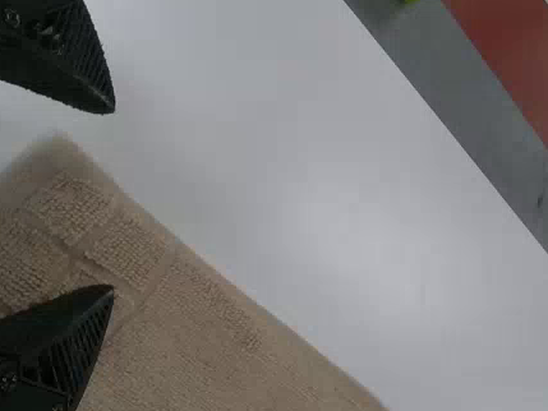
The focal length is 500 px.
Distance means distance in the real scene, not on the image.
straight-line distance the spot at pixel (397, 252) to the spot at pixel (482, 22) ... 83 in
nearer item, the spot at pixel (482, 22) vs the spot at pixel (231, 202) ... the spot at pixel (231, 202)
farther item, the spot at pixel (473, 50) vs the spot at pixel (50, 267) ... the spot at pixel (473, 50)
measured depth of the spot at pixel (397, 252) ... 12 in
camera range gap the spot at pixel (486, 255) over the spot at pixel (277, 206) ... 4 in
